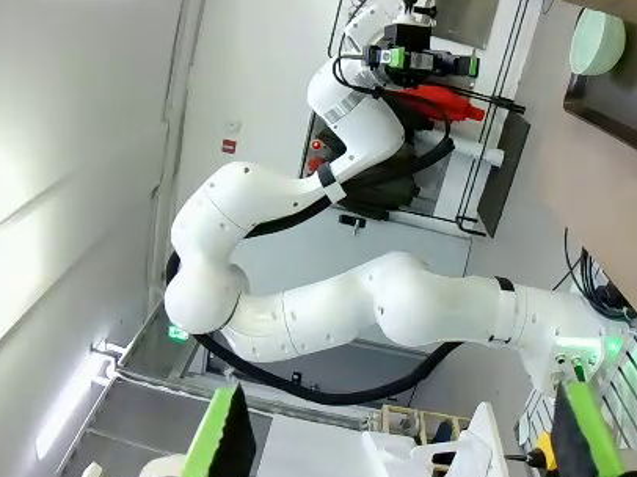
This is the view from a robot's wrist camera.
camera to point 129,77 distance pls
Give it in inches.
roughly 119.9 inches
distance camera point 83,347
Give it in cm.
roughly 313.1 centimetres
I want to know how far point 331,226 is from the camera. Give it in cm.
roughly 443.4 centimetres
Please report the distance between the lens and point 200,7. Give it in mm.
roughly 3803 millimetres
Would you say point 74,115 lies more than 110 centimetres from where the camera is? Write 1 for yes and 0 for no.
1
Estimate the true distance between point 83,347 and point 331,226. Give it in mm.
roughly 2111 millimetres
